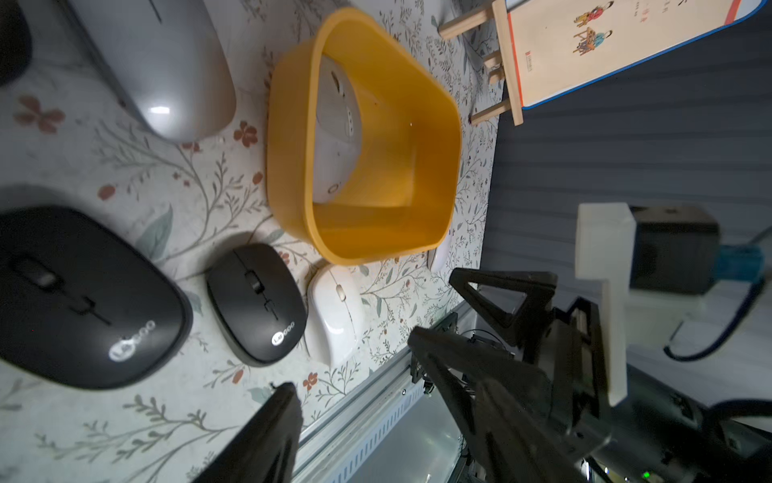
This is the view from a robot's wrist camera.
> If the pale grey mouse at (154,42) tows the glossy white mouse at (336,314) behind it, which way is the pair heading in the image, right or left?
left
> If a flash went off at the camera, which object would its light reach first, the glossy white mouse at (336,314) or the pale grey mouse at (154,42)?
the pale grey mouse
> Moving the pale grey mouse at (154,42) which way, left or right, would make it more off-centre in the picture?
left
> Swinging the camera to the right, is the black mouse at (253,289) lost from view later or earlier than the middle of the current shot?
earlier
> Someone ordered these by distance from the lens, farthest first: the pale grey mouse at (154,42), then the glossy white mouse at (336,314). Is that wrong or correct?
wrong
